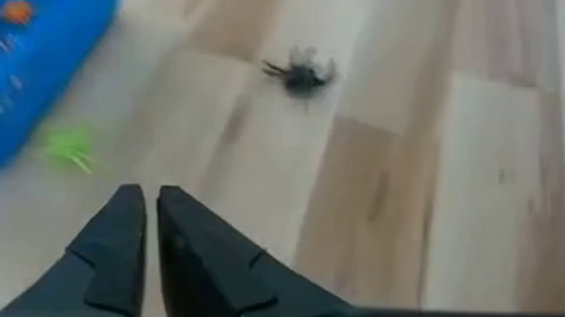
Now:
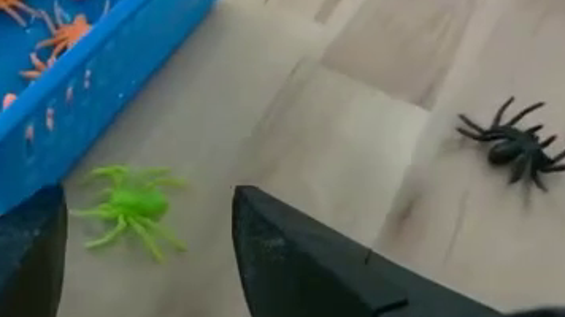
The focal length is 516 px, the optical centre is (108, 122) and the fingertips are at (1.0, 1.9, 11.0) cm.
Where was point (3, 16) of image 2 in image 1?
out of view
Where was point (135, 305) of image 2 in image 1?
[80, 208]
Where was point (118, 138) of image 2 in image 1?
[57, 110]
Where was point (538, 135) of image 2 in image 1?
[310, 67]
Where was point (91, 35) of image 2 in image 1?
[31, 40]
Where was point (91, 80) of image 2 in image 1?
[36, 69]
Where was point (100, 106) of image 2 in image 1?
[44, 87]
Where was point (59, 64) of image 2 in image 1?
[14, 56]
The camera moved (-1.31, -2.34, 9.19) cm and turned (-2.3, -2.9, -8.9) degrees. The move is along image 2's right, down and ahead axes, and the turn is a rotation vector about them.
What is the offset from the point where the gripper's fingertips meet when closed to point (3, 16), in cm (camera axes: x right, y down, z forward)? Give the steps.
Same point in image 1: out of view, so can't triangulate
Depth ≈ 19.3 cm
Right of the camera = (x − centre x) × depth / focal length = (3 − 108) × 19.3 / 516 = -3.9 cm
Down from the camera = (y − centre y) × depth / focal length = (16 − 122) × 19.3 / 516 = -4.0 cm
From the fingertips = (right, down, depth) − fingertips = (-3.9, -4.0, 19.3) − (1.0, 1.9, 11.0) = (-4.9, -5.9, 8.3) cm
Would closing now pinch that exact spot? no
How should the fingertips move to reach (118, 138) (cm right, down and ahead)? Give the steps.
Same point in image 1: (57, 110)
Lens distortion: small
With the camera's turn undone = (57, 110) rotated by (2.3, 2.9, 8.9) degrees = (87, 84)
Parallax in y = 84 − 138 = -54 px
Pixels from centre = 84 − 122 = -38 px
Depth = (focal length × move down − pixels from centre × move ahead) / parallax = (516 × (-2.34) − (-38) × 9.19) / (-54) = (-1207.44 − (-349.22)) / (-54) = -858.22 / (-54) = 15.9 cm
Right of the camera = (x − centre x) × depth / focal length = (118 − 108) × 15.9 / 516 = 0.3 cm
Down from the camera = (y − centre y) × depth / focal length = (138 − 122) × 15.9 / 516 = 0.5 cm
From the fingertips = (right, down, depth) − fingertips = (0.3, 0.5, 15.9) − (1.0, 1.9, 11.0) = (-0.7, -1.4, 4.9) cm
Would closing now pinch that exact spot? no
